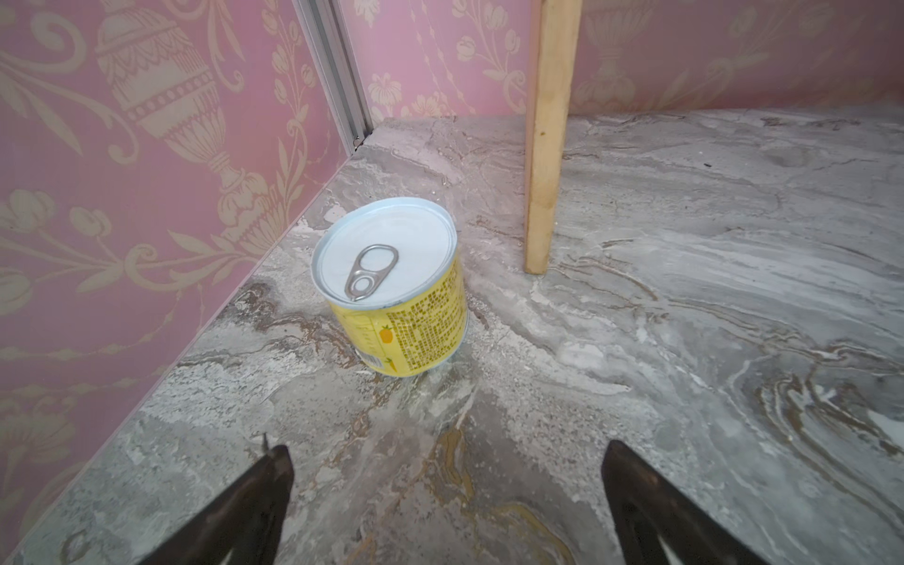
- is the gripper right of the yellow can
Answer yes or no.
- Yes
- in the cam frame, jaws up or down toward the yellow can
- Up
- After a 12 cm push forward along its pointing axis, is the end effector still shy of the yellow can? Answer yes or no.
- No
